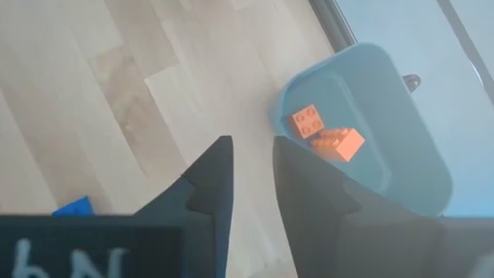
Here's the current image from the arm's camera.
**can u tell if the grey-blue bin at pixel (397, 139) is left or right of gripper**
Right

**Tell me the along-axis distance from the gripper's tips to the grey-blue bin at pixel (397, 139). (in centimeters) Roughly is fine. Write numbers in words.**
Twenty-five centimetres

